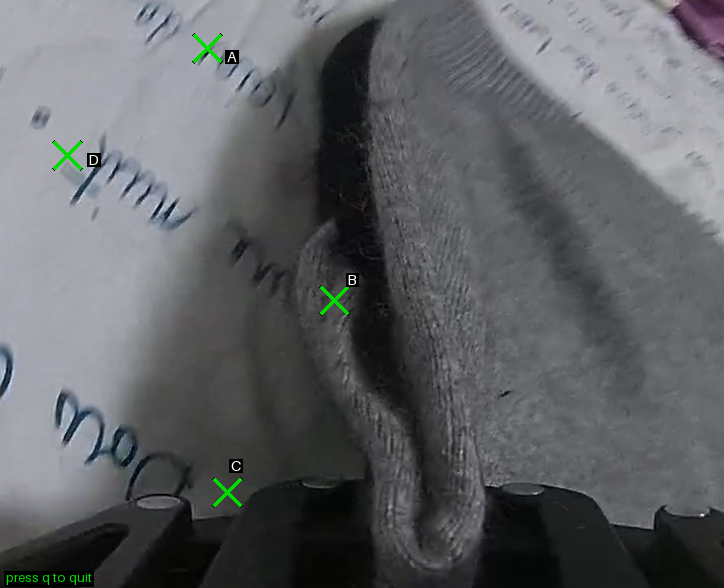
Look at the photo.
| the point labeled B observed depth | 0.161 m |
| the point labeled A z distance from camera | 0.229 m |
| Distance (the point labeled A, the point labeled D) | 0.071 m |
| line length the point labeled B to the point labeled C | 0.047 m |
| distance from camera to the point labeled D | 0.177 m |
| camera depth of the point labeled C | 0.155 m |
